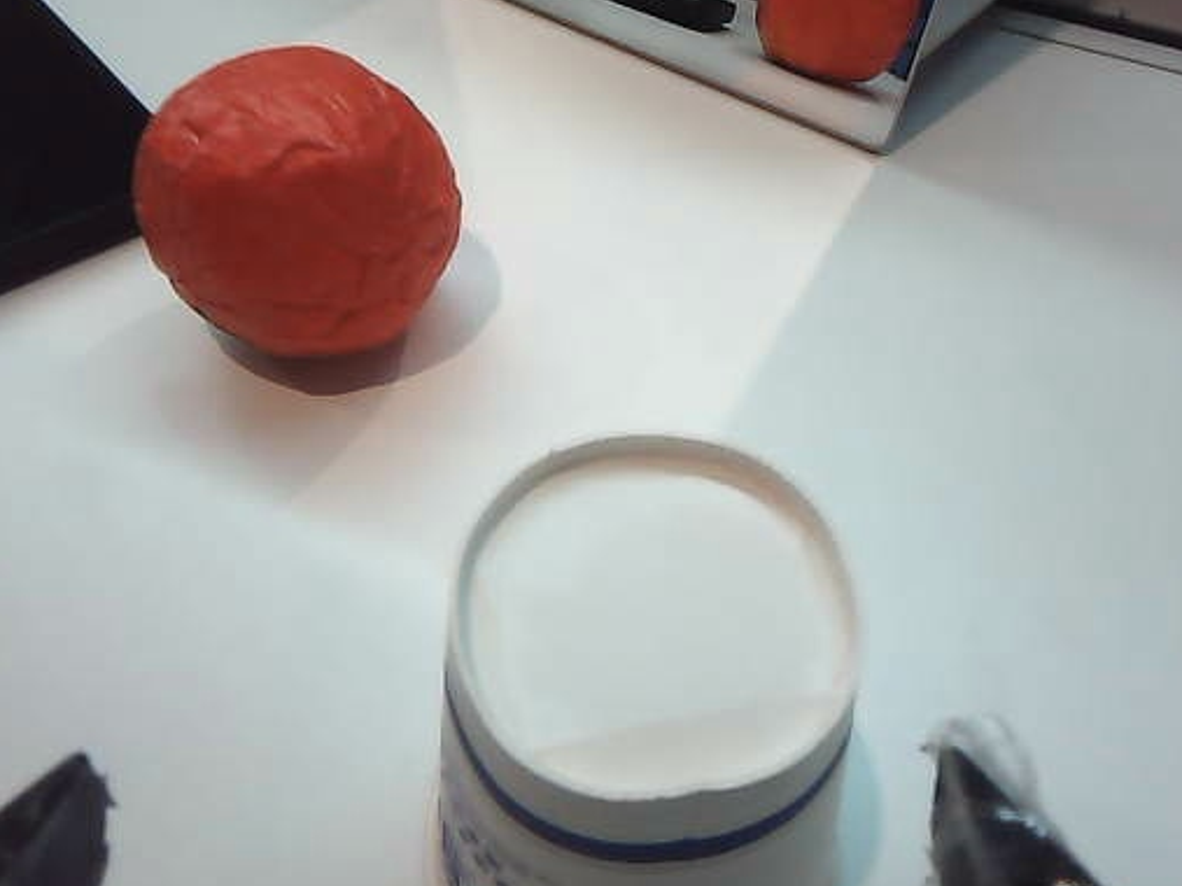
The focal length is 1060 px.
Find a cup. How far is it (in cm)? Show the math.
Location: (651, 640)
Edges: (446, 667), (851, 693)
Size in the image = √((851 − 446)² + (693 − 667)²) = 406 px
True size ≈ 4.9 cm
Depth = focal length × true size ÷ size in the image = 1060 × 4.9 ÷ 406 = 12.8 cm
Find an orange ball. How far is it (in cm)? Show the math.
Location: (294, 192)
Edges: (213, 322), (377, 76)
Size in the image = √((377 − 213)² + (322 − 76)²) = 296 px
True size ≈ 6.8 cm
Depth = focal length × true size ÷ size in the image = 1060 × 6.8 ÷ 296 = 24.4 cm
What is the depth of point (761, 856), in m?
0.134
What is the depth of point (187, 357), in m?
0.273
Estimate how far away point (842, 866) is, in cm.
19.3
